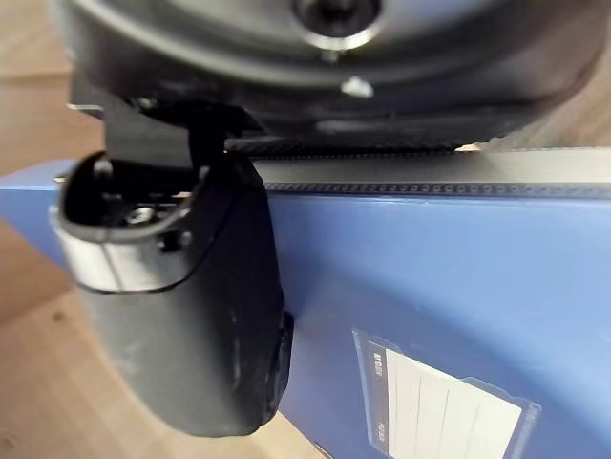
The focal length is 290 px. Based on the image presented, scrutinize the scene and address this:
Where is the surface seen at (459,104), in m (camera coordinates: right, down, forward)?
(0.026, -0.023, 0.050)

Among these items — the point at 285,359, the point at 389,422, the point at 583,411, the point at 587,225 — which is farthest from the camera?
the point at 389,422

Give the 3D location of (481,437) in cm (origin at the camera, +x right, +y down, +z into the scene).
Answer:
(6.0, 7.1, 10.1)

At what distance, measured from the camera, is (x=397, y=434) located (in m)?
0.133

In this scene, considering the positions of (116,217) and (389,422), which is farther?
(389,422)

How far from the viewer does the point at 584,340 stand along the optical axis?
0.061 m

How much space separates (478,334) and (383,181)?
0.045 m

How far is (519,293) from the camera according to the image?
0.061m

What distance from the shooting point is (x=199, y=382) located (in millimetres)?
65

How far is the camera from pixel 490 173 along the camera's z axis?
60 millimetres

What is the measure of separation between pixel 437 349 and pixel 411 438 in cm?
7.3

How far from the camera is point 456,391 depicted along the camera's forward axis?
91mm

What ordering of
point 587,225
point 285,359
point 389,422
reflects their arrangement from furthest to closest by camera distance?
1. point 389,422
2. point 285,359
3. point 587,225

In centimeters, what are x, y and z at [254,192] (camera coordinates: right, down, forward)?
(-1.4, -1.0, 7.1)

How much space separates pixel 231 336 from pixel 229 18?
0.059 metres

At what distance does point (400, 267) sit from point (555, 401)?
0.054 m

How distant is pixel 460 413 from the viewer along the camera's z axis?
0.097 metres

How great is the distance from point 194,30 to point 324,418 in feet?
0.610

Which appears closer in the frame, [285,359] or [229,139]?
[229,139]

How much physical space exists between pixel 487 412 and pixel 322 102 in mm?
104

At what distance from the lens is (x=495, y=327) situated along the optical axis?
69mm

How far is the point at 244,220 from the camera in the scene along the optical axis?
2.66 inches
